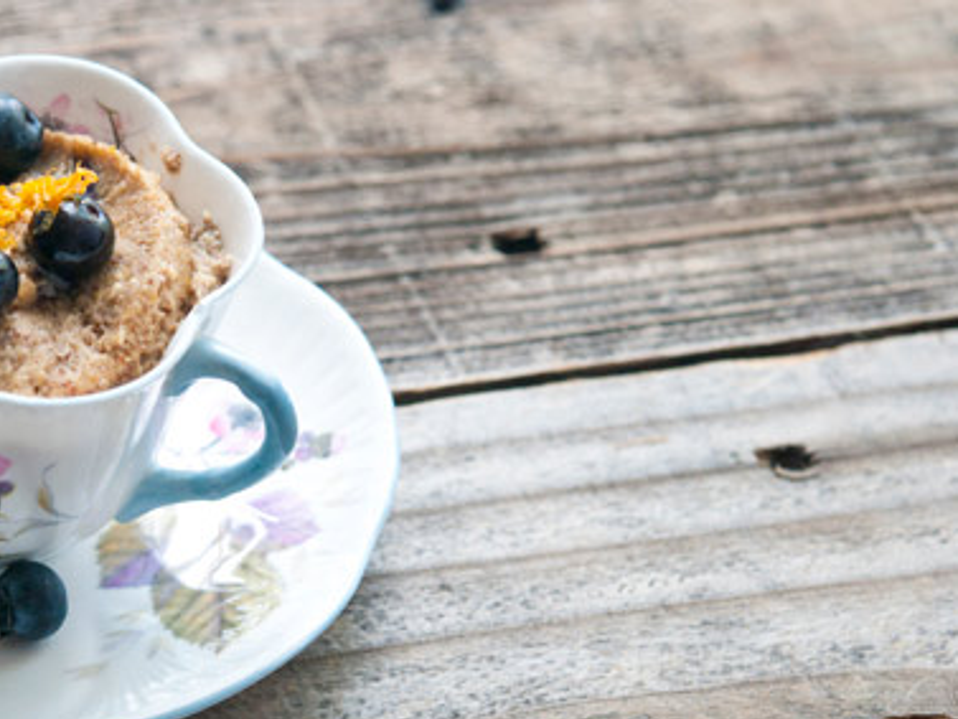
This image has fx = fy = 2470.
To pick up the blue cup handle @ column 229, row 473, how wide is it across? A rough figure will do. around 2cm
